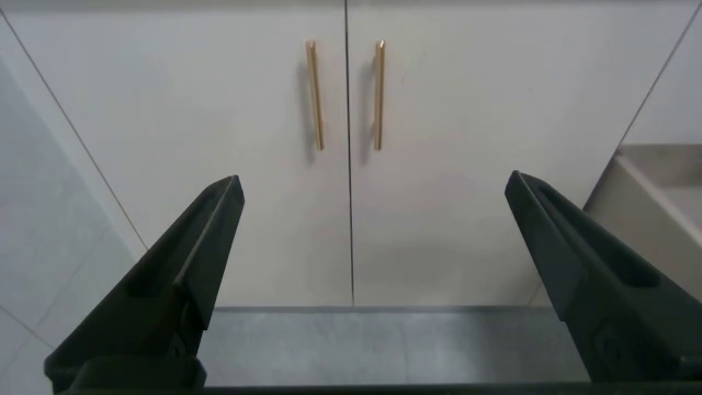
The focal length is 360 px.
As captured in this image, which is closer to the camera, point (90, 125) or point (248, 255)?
point (90, 125)

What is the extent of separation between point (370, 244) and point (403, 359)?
33.3 cm

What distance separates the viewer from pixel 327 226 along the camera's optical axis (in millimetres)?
610

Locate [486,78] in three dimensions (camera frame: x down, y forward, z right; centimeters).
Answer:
(-14.8, 43.5, 16.8)

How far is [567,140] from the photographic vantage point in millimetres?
504

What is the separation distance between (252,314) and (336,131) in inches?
22.86

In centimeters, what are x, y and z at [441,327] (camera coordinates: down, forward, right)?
(30.3, 85.3, 22.2)

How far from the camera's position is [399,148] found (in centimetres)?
50.5

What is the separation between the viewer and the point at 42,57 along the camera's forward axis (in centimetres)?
41.3

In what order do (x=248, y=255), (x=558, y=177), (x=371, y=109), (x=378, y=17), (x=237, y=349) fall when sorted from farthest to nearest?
(x=237, y=349)
(x=248, y=255)
(x=558, y=177)
(x=371, y=109)
(x=378, y=17)

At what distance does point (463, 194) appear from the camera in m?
0.57

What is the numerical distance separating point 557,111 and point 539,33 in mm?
117

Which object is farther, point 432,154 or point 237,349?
point 237,349

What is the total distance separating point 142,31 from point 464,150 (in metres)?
0.42

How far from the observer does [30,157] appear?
17.82 inches

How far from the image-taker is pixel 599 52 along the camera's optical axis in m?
0.42

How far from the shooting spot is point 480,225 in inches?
24.38

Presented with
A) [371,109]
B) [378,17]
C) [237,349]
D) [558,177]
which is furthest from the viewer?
[237,349]

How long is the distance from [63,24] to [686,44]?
2.300 ft

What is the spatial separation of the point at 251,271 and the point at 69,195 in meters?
0.31

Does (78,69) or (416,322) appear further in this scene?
(416,322)

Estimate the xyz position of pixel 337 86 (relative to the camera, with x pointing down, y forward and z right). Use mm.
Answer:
(-139, 438, -13)

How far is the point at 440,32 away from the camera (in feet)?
1.30
